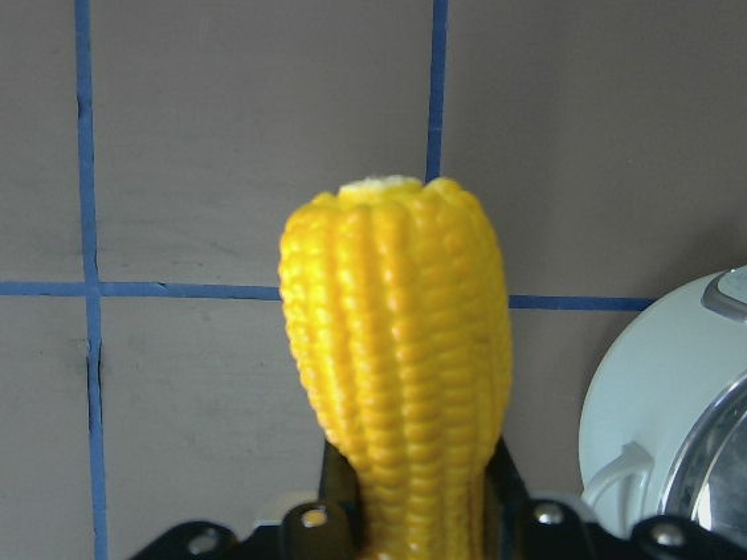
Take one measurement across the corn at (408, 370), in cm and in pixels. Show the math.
True span: about 4.8 cm
Endpoints: (302, 384), (511, 358)
Span in the image = sqrt((511 - 302)^2 + (384 - 358)^2) = 211 px
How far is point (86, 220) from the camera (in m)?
0.431
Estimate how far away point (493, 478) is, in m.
0.132
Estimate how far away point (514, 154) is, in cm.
42.7
